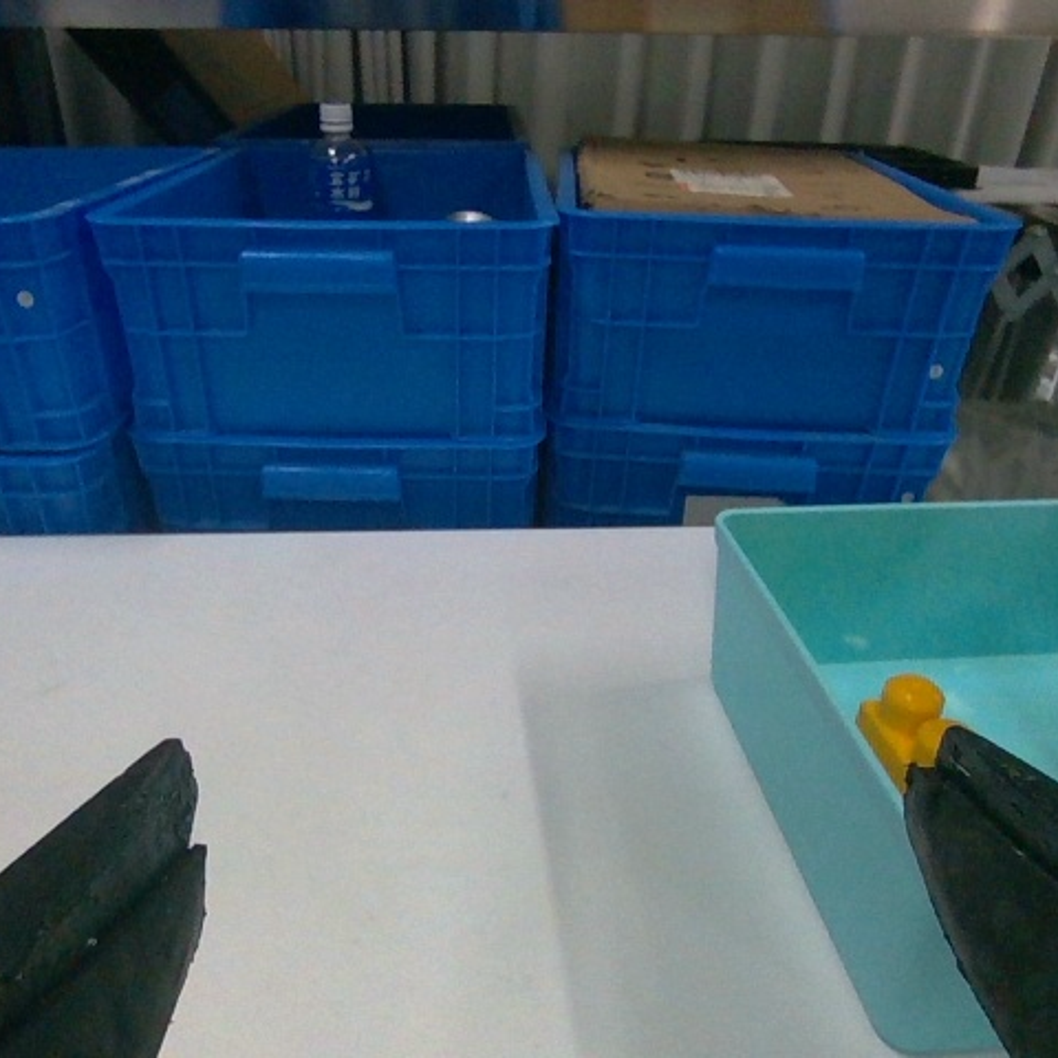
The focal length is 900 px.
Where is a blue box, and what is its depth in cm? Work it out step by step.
Location: (391, 325)
Endpoints: (117, 292), (545, 292)
Size in the image = 545 − 117 = 428 px
Real size ≈ 29.1 cm
Distance from the camera = focal length × real size / size in the image = 900 × 29.1 / 428 = 61.2 cm
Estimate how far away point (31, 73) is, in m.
1.102
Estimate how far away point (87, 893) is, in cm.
8.0
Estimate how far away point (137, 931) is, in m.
0.088
